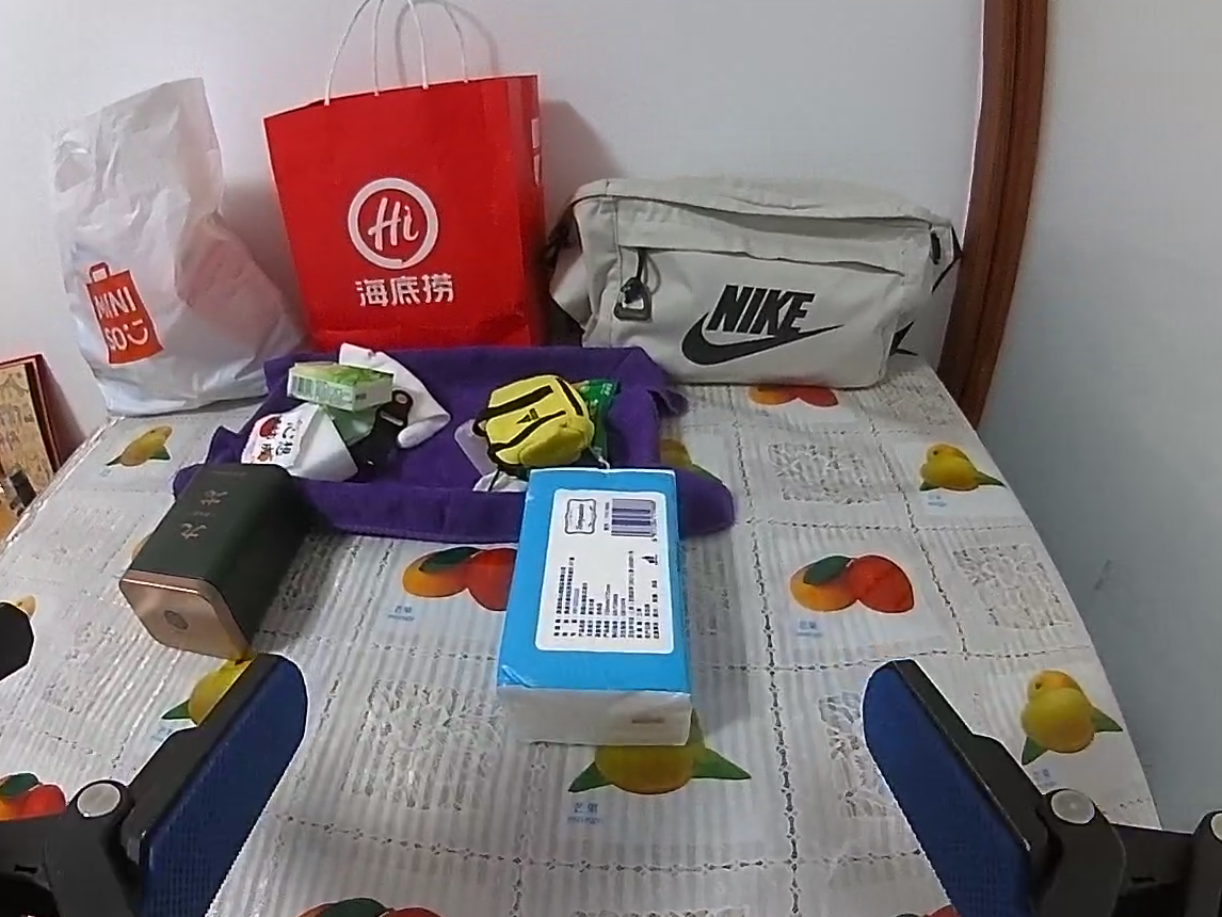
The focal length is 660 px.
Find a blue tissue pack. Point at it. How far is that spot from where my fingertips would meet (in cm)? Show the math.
Where the fingertips would meet: at (592, 653), depth ~ 12.9 cm
Blue tissue pack: at (593, 663), depth ~ 28.8 cm
Forward = object depth - fingertip depth = 28.8 - 12.9 = 15.9 cm
Right of the fingertips ~ 0.2 cm
Down from the fingertips ~ 5.0 cm
Total distance = sqrt(forward**2 + right**2 + down**2) = sqrt(15.9**2 + 0.2**2 + 5.0**2) = 16.7 cm
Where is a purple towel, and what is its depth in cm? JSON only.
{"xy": [421, 495], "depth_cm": 41.9}
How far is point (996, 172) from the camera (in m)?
0.551
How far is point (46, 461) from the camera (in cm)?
75.8
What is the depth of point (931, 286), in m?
0.556
